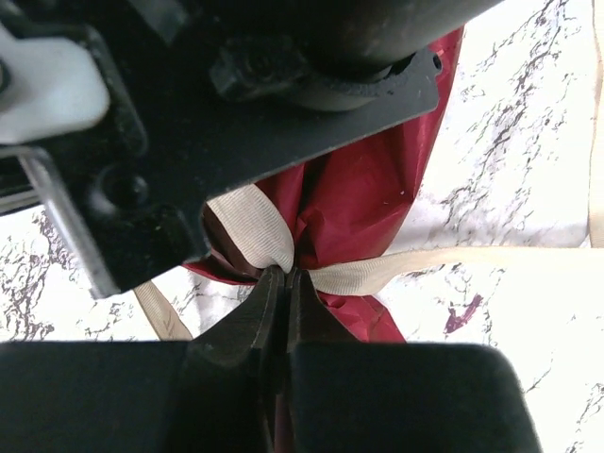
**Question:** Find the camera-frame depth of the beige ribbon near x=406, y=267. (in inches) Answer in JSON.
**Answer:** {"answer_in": 6.9}

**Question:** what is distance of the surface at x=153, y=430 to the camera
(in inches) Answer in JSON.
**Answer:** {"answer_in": 1.1}

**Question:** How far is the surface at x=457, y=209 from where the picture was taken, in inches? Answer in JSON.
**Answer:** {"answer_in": 7.2}

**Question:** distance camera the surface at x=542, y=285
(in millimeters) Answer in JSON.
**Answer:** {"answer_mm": 193}

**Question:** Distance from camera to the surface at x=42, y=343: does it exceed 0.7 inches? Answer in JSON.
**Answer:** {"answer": true}

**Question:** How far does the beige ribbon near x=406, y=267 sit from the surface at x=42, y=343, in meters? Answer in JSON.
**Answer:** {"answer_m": 0.160}

